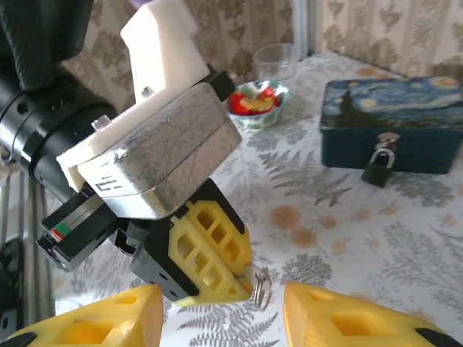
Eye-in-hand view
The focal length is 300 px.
**From the camera's perspective, if the gripper moves sideways to knock the padlock seen at 378,167 aside, is the gripper side closest to the padlock seen at 378,167 its left or right?**
Right

**Does the padlock seen at 378,167 fall inside the left half of the frame?**
No

